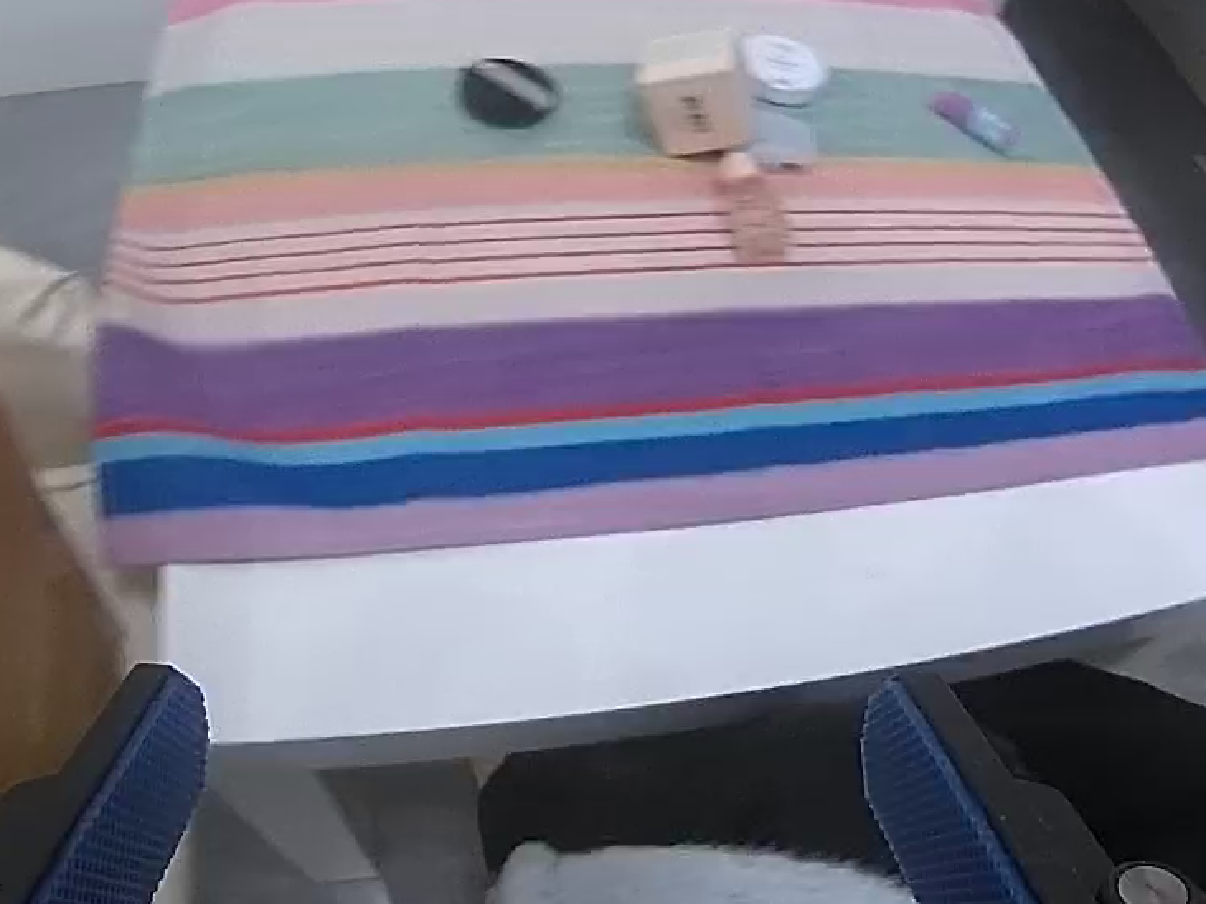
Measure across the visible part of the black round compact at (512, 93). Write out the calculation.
Physical span ~ 5.8 cm
Edge pixels: (456, 93), (560, 93)
Span in pixels = 560 - 456 = 104 px
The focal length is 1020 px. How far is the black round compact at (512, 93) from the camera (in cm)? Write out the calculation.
Distance = focal length * physical span / span in pixels = 1020 * 5.8 / 104 = 56.9 cm
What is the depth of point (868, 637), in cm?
39.4
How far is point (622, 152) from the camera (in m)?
0.536
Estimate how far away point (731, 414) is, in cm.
44.8
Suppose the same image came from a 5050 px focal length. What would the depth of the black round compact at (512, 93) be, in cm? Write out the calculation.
Distance = focal length * physical span / span in pixels = 5050 * 5.8 / 104 = 281.6 cm
